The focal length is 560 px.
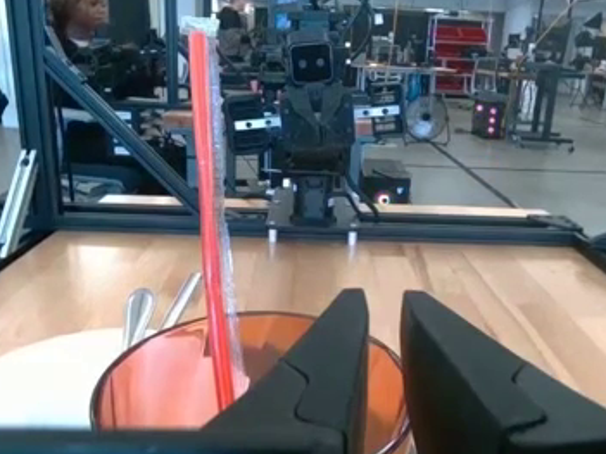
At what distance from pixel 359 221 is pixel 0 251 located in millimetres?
471

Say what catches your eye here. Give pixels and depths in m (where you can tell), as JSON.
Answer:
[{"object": "red straw", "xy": [206, 214]}, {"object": "table", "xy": [572, 332], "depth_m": 0.551}]

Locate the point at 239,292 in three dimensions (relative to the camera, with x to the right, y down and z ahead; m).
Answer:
(-0.070, 0.073, 0.624)

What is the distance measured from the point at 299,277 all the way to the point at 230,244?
0.147 metres

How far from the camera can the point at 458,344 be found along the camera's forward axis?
3.10 inches

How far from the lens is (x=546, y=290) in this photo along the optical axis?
65.0 centimetres

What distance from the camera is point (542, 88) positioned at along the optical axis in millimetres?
4678

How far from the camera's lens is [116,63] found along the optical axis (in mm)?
2285

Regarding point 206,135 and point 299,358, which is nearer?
point 299,358

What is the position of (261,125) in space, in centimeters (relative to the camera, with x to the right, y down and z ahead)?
(-4.4, -10.9, 60.3)

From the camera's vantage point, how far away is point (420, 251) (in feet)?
2.517

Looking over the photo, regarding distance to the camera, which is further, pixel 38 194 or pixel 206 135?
pixel 38 194

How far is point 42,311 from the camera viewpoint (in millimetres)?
566

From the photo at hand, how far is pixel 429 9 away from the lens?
4.590 m

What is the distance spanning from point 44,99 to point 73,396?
542 mm

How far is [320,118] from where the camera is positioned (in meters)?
0.578

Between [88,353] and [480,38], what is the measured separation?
190.81 inches
